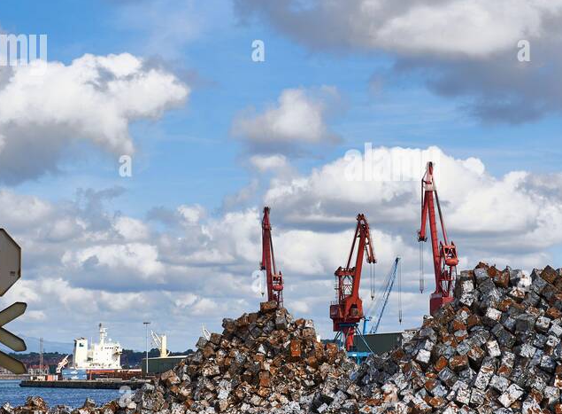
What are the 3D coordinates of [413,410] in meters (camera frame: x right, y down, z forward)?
(3.74, 5.73, 30.73)

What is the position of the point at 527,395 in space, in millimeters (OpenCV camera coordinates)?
(7015, 5380, 30677)

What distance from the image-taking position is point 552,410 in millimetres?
29793

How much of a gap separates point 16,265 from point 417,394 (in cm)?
1865

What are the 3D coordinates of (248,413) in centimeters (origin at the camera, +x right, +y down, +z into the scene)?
(-119, 761, 4073)

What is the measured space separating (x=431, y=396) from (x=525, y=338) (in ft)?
12.5

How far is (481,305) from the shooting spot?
118 ft

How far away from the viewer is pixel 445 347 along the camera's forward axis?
33808 millimetres

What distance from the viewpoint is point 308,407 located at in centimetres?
3627

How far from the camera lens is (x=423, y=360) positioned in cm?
3385

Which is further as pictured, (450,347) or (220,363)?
(220,363)

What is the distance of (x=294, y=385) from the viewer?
44290 millimetres

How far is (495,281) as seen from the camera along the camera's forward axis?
37009 millimetres

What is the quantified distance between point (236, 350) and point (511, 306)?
15.8 m

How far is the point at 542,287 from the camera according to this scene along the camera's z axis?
3605cm

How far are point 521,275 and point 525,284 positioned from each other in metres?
0.41

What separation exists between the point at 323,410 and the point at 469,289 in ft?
21.6

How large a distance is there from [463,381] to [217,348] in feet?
61.0

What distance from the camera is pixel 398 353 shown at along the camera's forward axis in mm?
35882
